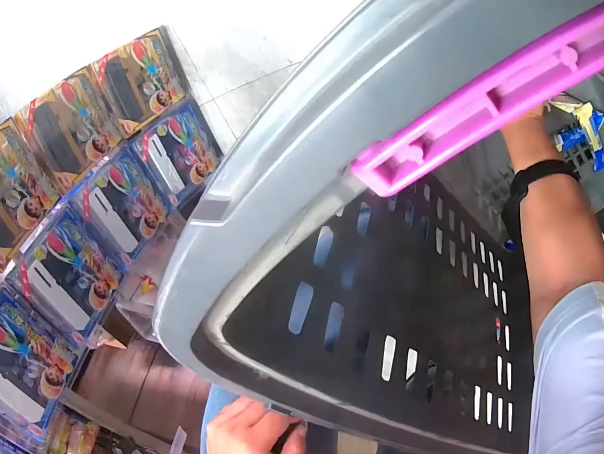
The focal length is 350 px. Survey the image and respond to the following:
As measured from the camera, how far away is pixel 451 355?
353mm

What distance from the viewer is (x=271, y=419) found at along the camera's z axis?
0.825 feet

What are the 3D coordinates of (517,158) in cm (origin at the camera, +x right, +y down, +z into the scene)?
(21.9, -7.4, 30.8)

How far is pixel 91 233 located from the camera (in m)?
0.445

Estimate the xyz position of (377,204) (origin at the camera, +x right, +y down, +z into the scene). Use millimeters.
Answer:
(85, -26, 395)

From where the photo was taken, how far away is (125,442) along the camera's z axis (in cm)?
42.0

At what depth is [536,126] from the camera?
30.5cm

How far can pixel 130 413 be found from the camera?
1.018 m

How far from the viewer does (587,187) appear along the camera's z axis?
444 mm

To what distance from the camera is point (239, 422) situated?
9.84 inches

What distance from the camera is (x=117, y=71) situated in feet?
1.540
